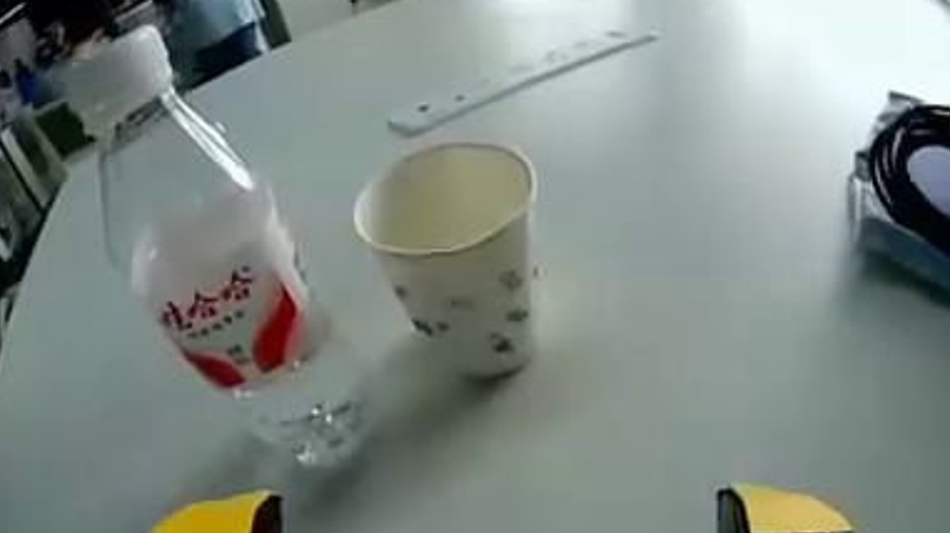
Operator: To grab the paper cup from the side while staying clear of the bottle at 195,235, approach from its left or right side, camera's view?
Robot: right
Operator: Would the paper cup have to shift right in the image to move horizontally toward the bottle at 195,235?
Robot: no
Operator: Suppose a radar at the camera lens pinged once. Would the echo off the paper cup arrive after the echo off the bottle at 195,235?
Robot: yes
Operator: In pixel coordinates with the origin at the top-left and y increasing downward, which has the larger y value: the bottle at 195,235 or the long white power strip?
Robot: the bottle
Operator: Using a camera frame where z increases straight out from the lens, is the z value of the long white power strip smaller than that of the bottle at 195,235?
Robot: no
